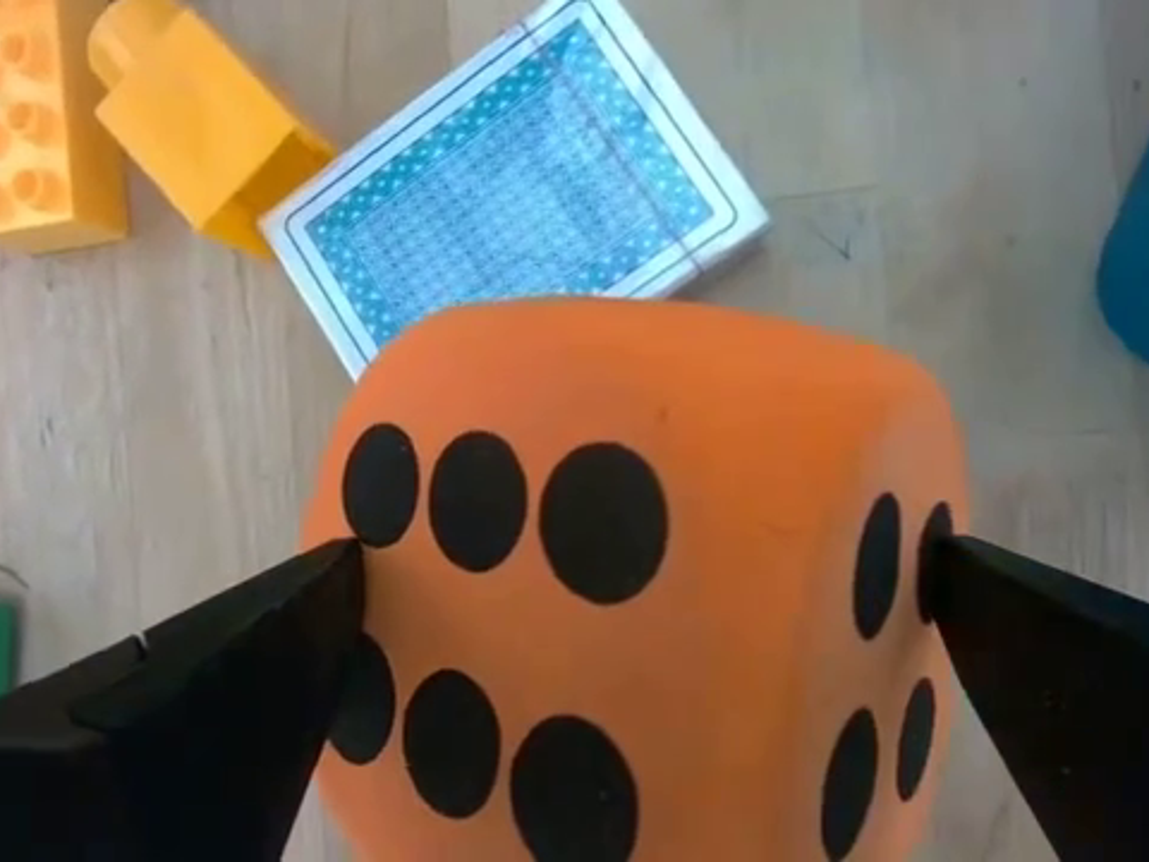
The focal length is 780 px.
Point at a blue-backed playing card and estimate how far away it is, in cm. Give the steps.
Location: (515, 190)
Opposite edges: (331, 344), (686, 95)
Size in the image = √((686 − 331)² + (344 − 95)²) = 434 px
Actual size ≈ 8.1 cm
Distance = focal length × actual size ÷ size in the image = 780 × 8.1 ÷ 434 = 14.6 cm
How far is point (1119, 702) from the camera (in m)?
0.074
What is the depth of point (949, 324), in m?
0.153
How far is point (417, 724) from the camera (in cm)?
9.7
